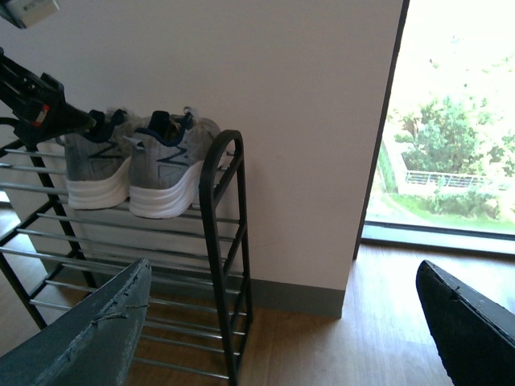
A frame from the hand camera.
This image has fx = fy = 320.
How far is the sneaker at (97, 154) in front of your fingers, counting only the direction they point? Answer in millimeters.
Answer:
I'd say 313 millimeters.
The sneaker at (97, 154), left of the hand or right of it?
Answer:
For the sneaker at (97, 154), it's left.
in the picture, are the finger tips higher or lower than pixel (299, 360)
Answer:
In the picture, the finger tips appear higher than pixel (299, 360).
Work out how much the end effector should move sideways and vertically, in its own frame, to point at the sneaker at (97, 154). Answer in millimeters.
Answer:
You'd move 218 millimeters left and 92 millimeters down.
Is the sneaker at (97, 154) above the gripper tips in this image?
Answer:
Yes.
